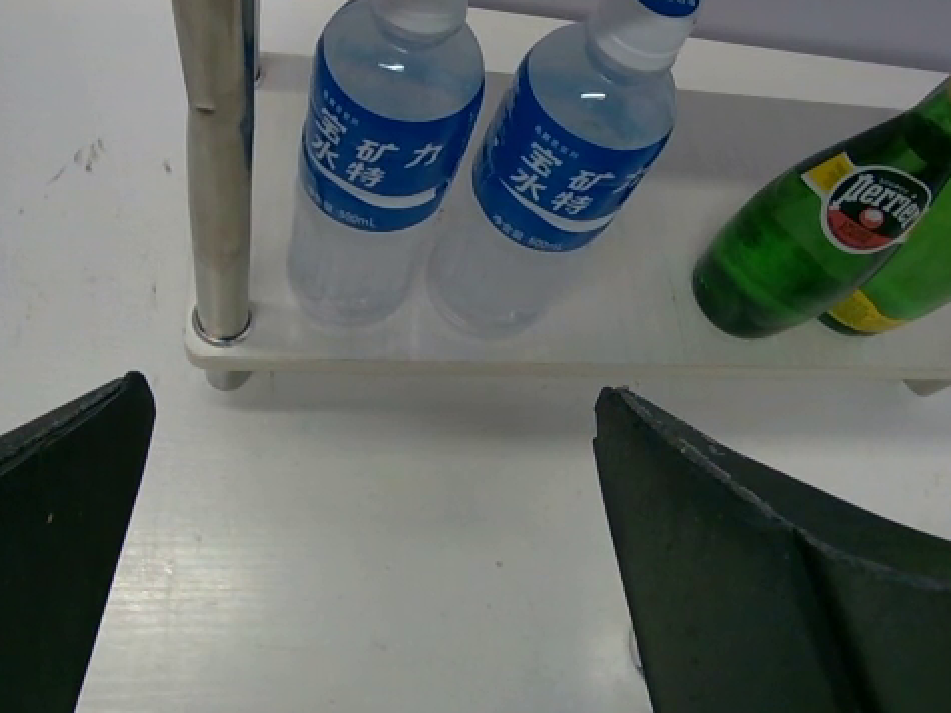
[request] How far away from the fingertips is the green bottles at column 825, row 213?
[reply] 28.8 cm
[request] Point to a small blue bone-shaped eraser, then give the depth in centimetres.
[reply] small blue bone-shaped eraser not found
